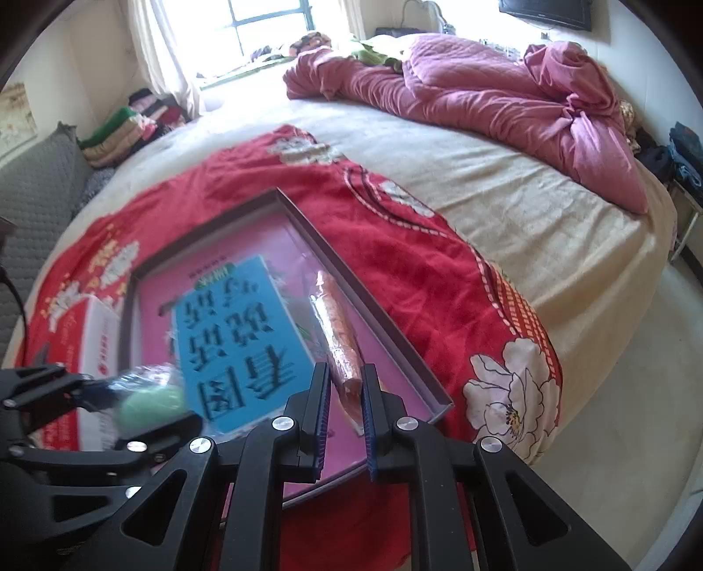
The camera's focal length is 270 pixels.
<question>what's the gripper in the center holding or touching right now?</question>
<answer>Its tips are at a sausage-like item in clear, shiny wrapping.</answer>
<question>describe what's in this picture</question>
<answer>Black gripper jaws reach over a shallow tray with a blue card and a wrapped sausage-like item, set on a red floral cloth on a bed, with a crumpled pink quilt and a bright window behind.</answer>
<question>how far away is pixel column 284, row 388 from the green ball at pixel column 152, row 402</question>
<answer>about 9.4 centimetres</answer>
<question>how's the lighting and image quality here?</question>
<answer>Daylit, window blown out, slightly soft</answer>
